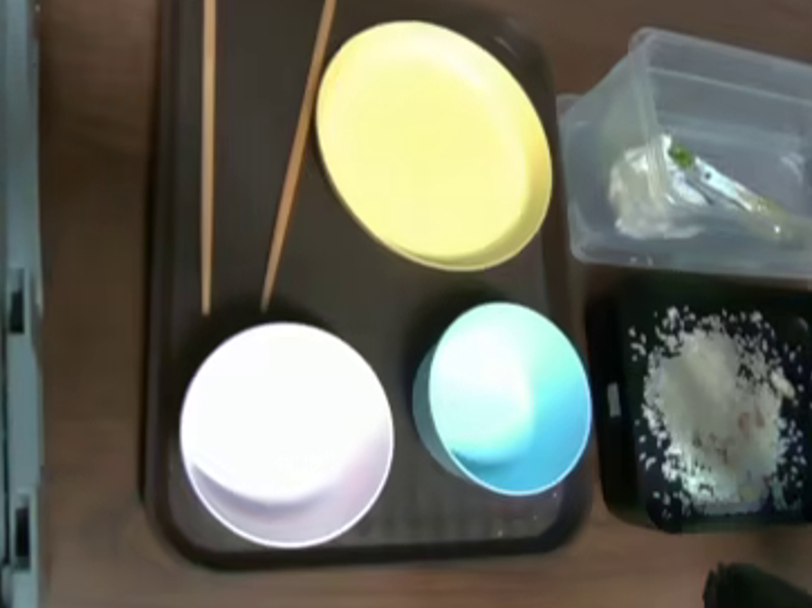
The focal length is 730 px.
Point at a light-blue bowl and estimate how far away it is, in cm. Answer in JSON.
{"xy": [503, 387], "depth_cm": 49.5}
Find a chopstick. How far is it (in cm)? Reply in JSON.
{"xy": [328, 10], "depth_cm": 51.0}
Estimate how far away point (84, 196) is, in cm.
42.3
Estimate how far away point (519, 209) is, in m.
0.535
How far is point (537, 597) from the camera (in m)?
0.487
